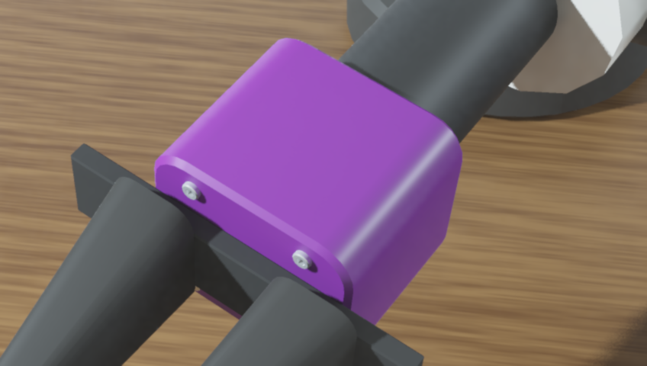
In the actual world, the surface at 83,121 is how far from the surface at 465,25? Roughly is fine. Write numbers in words. Answer: twenty-three centimetres
In the actual world, the surface at 339,226 is how far from the surface at 644,52? Roughly is fine. Write numbers in words. Answer: twenty-nine centimetres
In the actual world, the surface at 389,270 is how far from the surface at 561,242? Roughly is fine. Write numbers in words. Answer: nineteen centimetres
what depth is the surface at 561,242 at
Roughly is fine. Write numbers in words. Answer: fifty-three centimetres
Please tell me the depth of the surface at 389,270 as seen from the camera. Roughly is fine. Write numbers in words. Answer: thirty-six centimetres
What's the z-distance of the surface at 222,101 from the camera? Roughly is fine. Write numbers in words. Answer: thirty-six centimetres
Distance of the surface at 465,25 from the lens? Roughly is fine. Write numbers in words. Answer: thirty-nine centimetres
which is nearer, the surface at 339,226 or the surface at 644,52 Answer: the surface at 339,226
